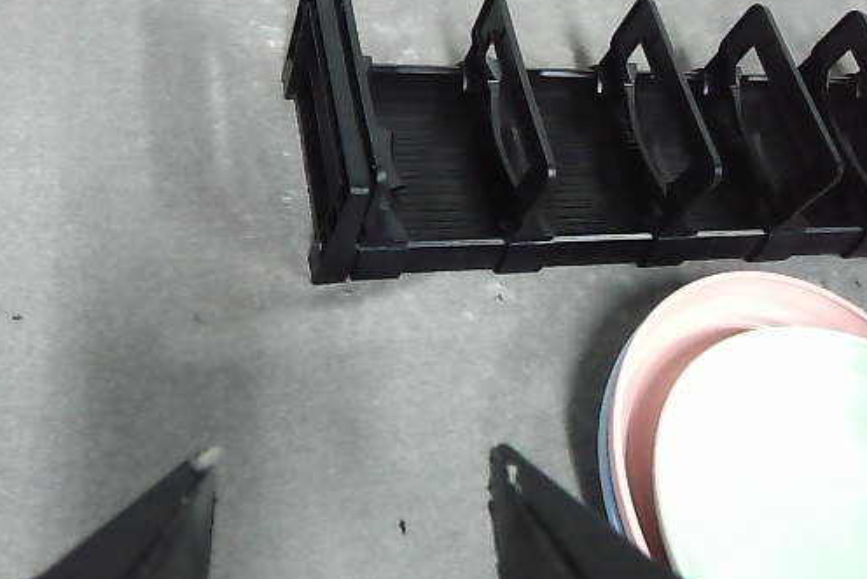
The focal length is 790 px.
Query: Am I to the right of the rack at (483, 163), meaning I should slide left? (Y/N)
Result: N.
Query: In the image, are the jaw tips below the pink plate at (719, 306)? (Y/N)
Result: Y.
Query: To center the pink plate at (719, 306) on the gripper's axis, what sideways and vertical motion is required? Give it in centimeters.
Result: Shift 17.6 centimeters right and 7.6 centimeters down.
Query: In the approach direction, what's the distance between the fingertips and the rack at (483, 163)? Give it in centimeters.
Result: Roughly 30.2 centimeters ahead of the tips.
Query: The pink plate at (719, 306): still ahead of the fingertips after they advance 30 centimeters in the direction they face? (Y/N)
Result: N.
